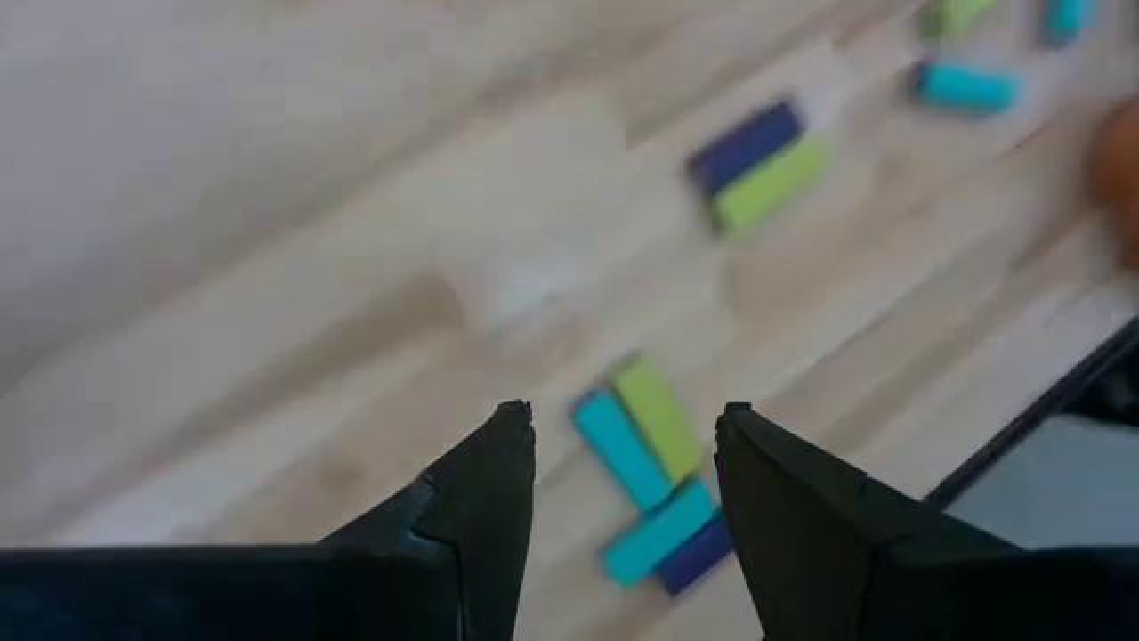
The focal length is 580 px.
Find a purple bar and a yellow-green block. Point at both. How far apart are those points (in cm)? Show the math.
Purple bar: at (705, 549), depth ≈ 35.2 cm
Yellow-green block: at (654, 408), depth ≈ 33.3 cm
Offset across the image ≈ 9.5 cm
Depth offset = 35.2 − 33.3 = 1.9 cm
Total distance = √(offset across the image² + depth offset²) = √(9.5² + 1.9²) = 9.7 cm
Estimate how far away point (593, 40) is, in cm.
31.5
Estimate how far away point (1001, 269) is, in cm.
42.1
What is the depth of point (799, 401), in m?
0.378
